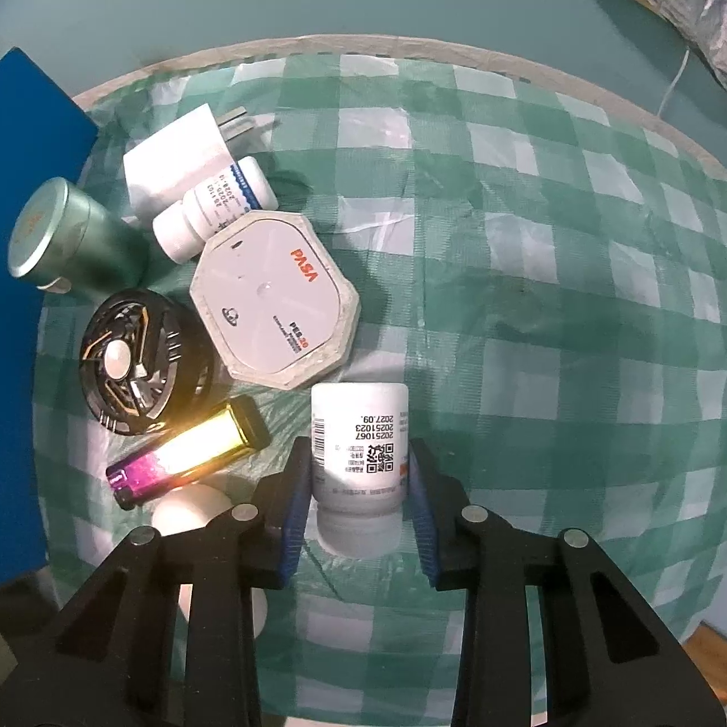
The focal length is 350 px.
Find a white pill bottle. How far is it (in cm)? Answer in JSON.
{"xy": [359, 423], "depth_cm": 10.0}
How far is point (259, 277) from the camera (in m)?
0.114
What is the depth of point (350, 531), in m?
0.098
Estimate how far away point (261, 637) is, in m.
0.122
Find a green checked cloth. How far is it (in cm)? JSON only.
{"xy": [555, 276], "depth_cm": 13.0}
